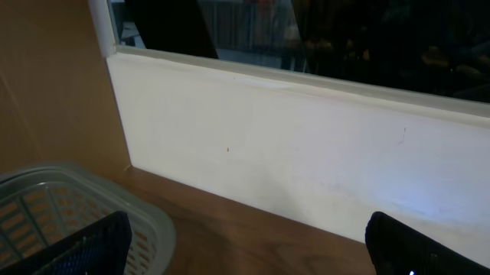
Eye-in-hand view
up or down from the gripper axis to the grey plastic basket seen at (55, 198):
down
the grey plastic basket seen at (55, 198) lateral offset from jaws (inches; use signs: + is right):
-12.1
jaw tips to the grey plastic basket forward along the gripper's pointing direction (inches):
9.5
